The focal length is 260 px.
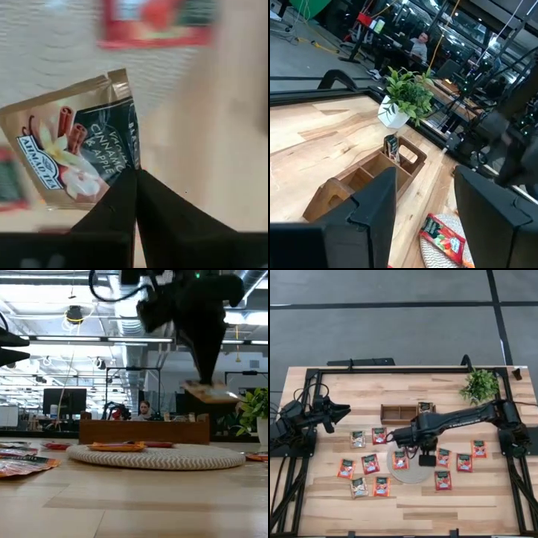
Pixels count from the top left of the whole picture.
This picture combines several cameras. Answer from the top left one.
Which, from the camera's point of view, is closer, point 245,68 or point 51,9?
point 51,9

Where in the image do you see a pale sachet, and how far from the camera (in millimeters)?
(73, 144), 121 millimeters

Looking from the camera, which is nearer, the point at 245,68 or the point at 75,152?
the point at 75,152

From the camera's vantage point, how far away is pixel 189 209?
72mm

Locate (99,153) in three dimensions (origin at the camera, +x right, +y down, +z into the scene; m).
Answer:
(-0.016, 0.009, 0.117)

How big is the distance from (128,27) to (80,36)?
3.1cm

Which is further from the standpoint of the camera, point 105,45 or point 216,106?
point 216,106

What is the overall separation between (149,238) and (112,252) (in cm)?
4.9

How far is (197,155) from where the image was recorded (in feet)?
0.755

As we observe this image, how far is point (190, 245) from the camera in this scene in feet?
0.170

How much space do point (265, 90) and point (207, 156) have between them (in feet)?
0.228

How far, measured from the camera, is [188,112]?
0.211 metres

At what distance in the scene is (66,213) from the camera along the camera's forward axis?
0.781 feet

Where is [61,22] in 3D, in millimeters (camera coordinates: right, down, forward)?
(-46, -71, 160)

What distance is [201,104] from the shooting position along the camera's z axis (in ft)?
0.688

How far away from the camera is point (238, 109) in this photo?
0.710 feet

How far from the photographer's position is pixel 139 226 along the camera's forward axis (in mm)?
92
